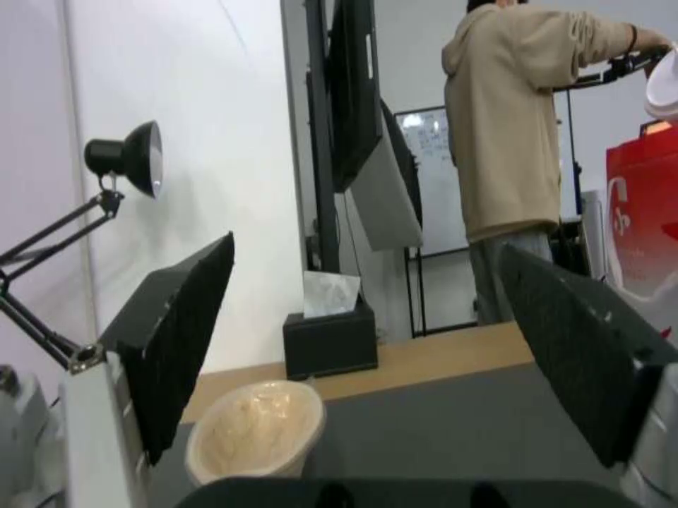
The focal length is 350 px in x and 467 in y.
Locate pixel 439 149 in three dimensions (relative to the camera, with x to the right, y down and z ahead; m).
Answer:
(0.864, -0.685, 2.939)

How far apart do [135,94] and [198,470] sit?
0.806 metres

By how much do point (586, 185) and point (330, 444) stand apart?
3.594 m

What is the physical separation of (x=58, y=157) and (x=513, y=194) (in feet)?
4.618

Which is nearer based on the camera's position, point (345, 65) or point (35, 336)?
point (35, 336)

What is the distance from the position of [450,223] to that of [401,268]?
51.6cm

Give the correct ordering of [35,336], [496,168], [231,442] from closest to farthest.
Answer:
[231,442] < [35,336] < [496,168]

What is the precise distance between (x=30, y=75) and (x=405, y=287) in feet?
8.793

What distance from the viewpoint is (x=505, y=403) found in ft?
1.786

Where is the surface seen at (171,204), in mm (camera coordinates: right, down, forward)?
(-433, -100, 885)

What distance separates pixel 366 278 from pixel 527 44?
2.094 metres

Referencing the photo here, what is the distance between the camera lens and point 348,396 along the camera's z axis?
0.635m

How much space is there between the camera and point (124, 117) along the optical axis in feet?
2.874

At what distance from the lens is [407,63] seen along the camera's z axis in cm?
315.8

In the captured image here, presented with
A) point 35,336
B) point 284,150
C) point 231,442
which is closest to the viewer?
point 231,442

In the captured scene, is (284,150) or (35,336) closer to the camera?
(35,336)

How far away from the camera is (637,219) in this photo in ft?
1.572

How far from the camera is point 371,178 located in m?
1.989

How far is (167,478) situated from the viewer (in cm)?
48.1

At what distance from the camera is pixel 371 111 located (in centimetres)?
87.5

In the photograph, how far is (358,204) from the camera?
220.7 cm

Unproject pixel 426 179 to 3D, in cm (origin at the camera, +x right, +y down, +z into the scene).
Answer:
(75.7, -49.1, 295.2)

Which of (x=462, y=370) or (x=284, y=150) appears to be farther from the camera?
(x=284, y=150)
